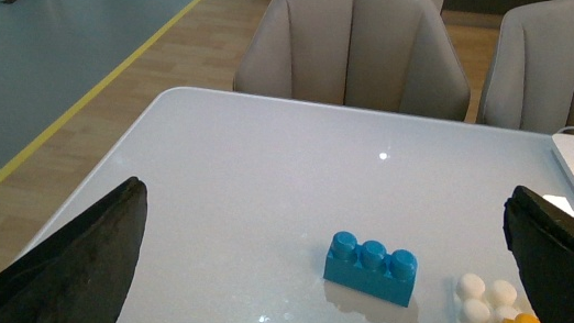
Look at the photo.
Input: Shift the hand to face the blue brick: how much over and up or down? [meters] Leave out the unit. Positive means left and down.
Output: (-0.075, 0.305)
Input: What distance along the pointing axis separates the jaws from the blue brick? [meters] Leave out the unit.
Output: 0.231
